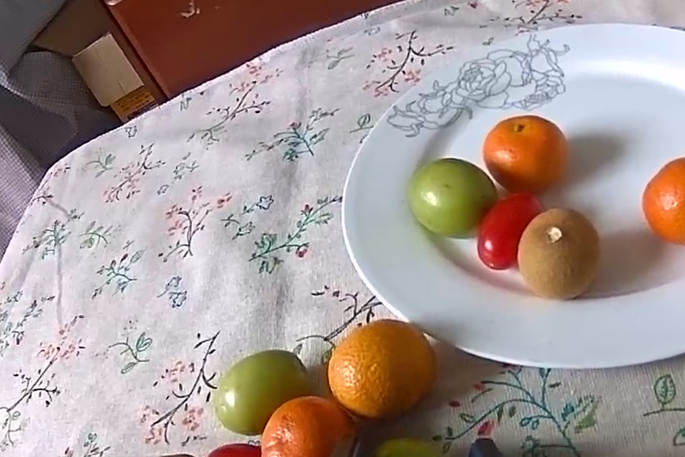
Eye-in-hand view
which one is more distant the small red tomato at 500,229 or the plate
the plate
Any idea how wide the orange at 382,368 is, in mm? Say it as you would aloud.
thirty-three millimetres
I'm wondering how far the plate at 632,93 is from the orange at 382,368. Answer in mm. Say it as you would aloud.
one hundred seventy-seven millimetres
